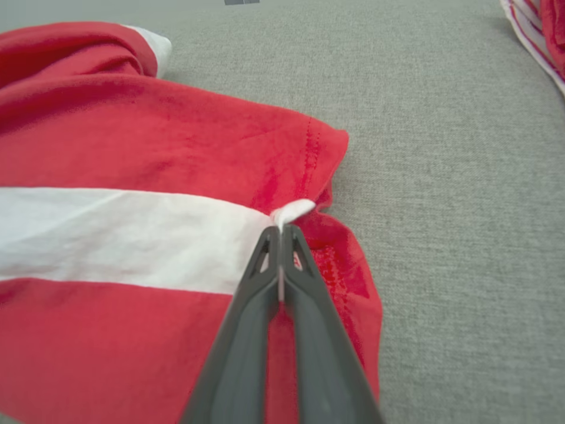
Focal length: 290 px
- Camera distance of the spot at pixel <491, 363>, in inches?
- Estimated at 3.9 inches.
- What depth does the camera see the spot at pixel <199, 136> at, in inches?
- It's roughly 5.7 inches from the lens.
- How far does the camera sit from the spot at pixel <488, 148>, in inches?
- About 5.8 inches.
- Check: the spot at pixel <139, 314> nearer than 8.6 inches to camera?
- Yes
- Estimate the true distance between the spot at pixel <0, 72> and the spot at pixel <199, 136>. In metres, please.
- My estimate is 0.121 metres.
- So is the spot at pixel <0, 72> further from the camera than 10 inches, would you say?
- No
